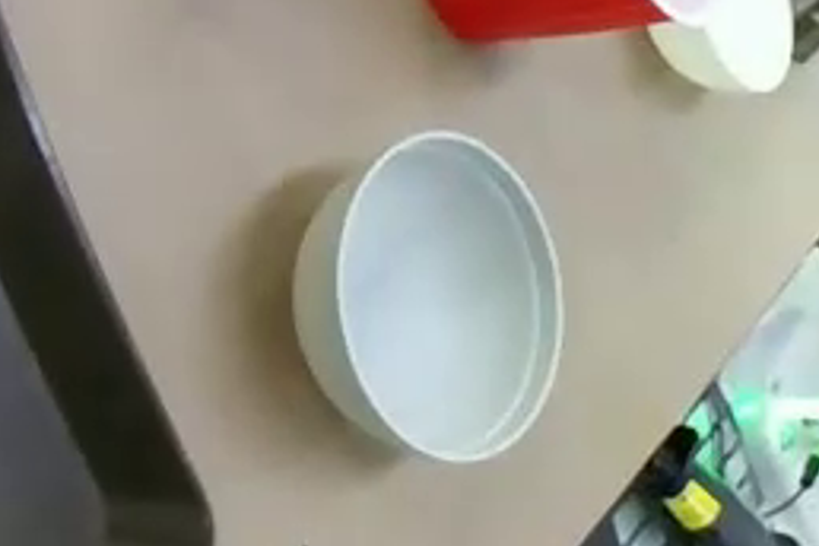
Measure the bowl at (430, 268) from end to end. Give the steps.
Physical size ~ 11.2 cm
Endpoints: (426, 134), (426, 455)
Size in pixels = 455 - 134 = 321 px
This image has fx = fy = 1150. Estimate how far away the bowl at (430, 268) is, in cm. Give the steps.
Distance = focal length * physical size / size in pixels = 1150 * 11.2 / 321 = 40.1 cm
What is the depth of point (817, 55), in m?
0.80
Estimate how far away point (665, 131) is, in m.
0.61
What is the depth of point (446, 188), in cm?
42.0
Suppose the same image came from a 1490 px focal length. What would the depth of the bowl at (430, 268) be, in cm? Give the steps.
Distance = focal length * physical size / size in pixels = 1490 * 11.2 / 321 = 52.0 cm
